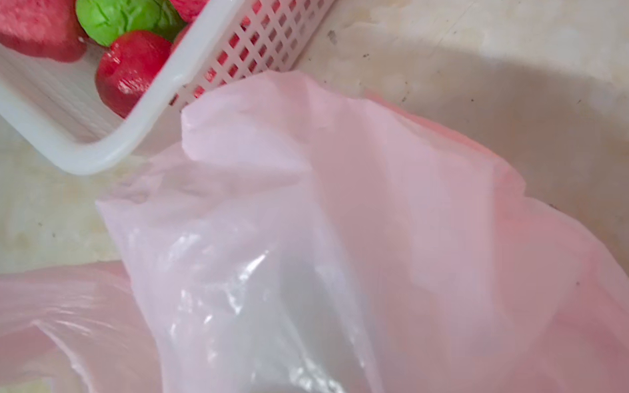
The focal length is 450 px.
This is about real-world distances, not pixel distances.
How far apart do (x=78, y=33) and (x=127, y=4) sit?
0.059 metres

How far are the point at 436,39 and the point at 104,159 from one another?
198mm

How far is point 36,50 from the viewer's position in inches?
13.17

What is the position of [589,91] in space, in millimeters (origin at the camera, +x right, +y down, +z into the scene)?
(146, -52, 229)

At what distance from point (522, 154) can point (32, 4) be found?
13.15 inches

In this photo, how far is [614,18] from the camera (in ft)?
0.772

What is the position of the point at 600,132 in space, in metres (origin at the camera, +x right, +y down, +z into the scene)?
(0.146, -0.030, 0.220)

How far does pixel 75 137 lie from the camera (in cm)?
22.7

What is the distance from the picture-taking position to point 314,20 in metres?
0.293

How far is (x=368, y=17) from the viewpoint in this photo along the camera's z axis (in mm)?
300

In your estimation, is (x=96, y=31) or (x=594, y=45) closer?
(x=594, y=45)

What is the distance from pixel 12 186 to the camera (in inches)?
15.61

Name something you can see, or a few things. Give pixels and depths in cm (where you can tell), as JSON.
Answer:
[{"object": "white basket", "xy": [120, 143], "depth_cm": 20.6}, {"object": "crumpled pink bag", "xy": [327, 220]}]

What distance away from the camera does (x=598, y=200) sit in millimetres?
212

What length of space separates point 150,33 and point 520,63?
0.235m

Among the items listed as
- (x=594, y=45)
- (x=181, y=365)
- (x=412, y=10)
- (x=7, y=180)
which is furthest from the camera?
(x=7, y=180)

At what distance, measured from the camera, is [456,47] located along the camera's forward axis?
0.879ft

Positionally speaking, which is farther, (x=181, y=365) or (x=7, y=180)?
(x=7, y=180)
